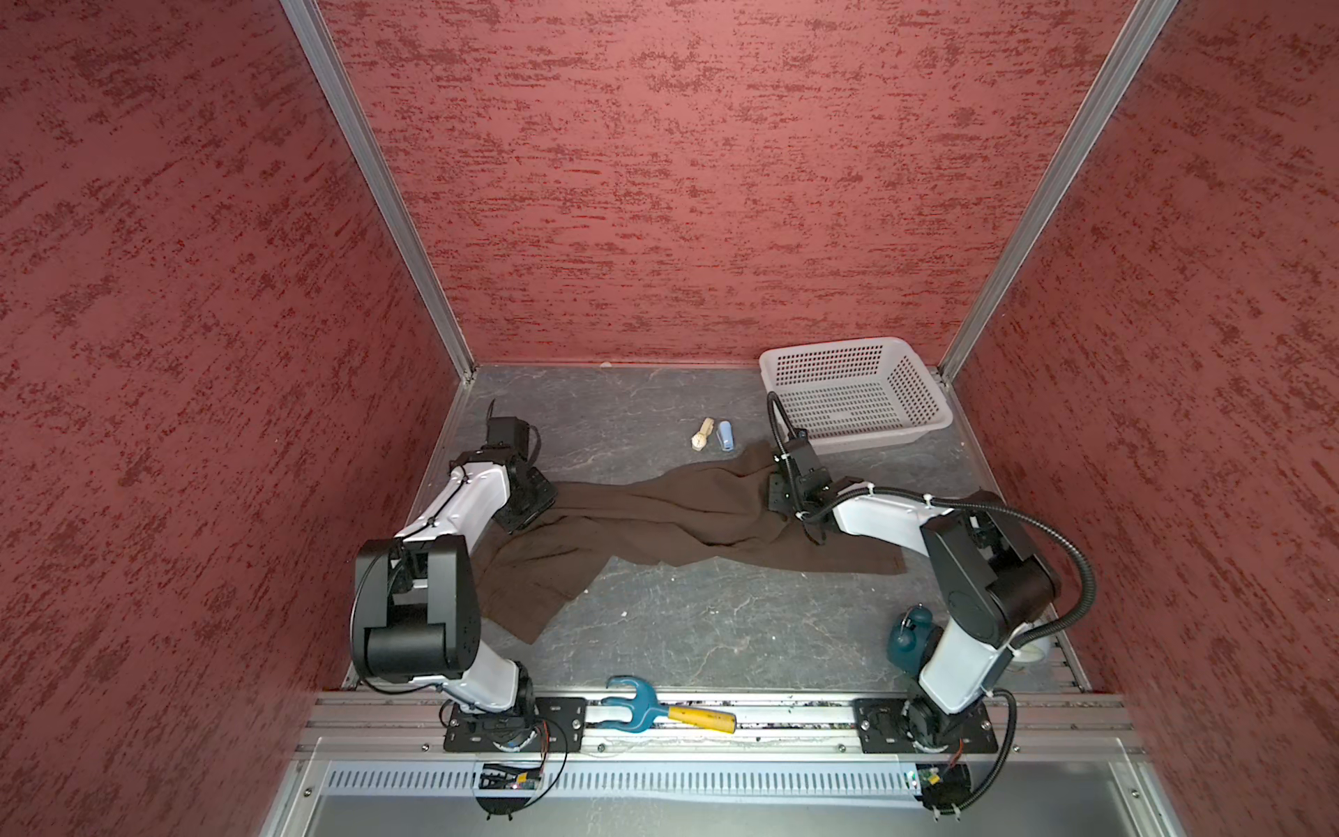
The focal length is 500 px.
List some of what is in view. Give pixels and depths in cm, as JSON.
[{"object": "brown trousers", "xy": [717, 508], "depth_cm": 96.4}, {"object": "blue yellow garden fork", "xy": [644, 700], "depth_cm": 77.0}, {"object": "white plastic basket", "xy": [849, 395], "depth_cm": 117.9}, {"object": "white slotted cable duct", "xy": [734, 781], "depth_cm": 71.5}, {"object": "teal small bottle", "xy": [906, 643], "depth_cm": 76.1}]
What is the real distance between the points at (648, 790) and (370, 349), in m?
0.843
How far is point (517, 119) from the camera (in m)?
0.831
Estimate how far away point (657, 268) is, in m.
1.054
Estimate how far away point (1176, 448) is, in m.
0.698
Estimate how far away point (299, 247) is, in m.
0.733
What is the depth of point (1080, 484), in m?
0.861
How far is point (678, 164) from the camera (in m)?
0.883
